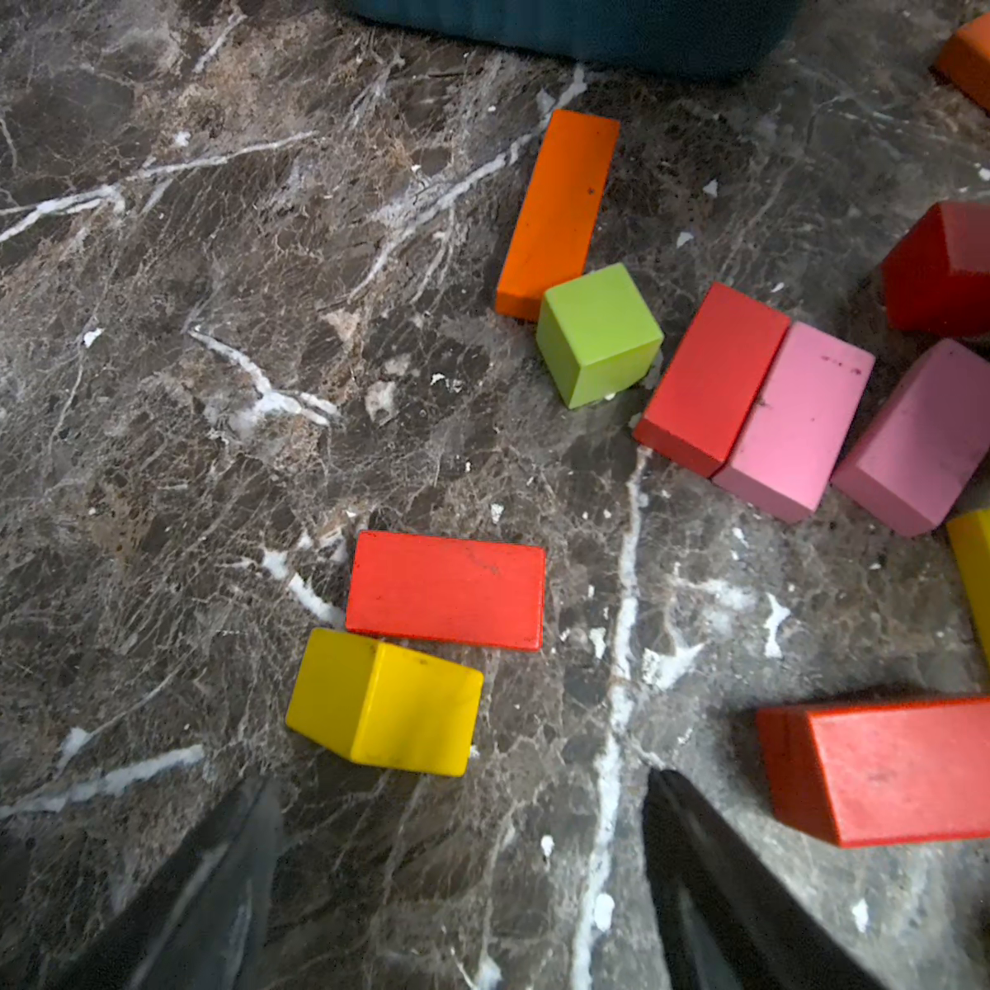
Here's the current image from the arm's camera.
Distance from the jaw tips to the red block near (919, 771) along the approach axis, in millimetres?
29

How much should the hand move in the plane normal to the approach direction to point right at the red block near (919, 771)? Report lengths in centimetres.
right by 11.5 and down by 3.3

